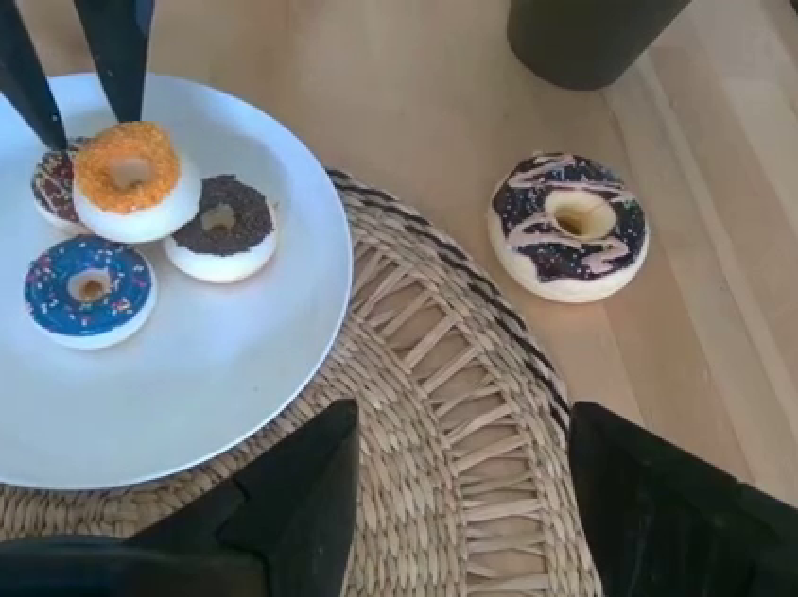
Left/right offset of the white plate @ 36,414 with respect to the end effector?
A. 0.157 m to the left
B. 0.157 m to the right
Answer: A. 0.157 m to the left
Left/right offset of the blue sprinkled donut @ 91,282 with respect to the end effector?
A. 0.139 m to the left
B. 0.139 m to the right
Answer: A. 0.139 m to the left
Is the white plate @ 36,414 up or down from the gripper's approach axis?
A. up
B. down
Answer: B. down
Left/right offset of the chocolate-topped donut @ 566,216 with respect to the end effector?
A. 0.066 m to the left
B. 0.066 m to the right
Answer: B. 0.066 m to the right
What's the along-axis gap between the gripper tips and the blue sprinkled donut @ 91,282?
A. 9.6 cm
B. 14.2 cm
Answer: B. 14.2 cm
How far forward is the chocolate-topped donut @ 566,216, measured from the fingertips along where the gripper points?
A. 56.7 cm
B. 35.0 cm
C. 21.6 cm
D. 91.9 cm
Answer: C. 21.6 cm
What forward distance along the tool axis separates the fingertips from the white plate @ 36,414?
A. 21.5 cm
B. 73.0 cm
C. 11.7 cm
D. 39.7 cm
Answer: C. 11.7 cm
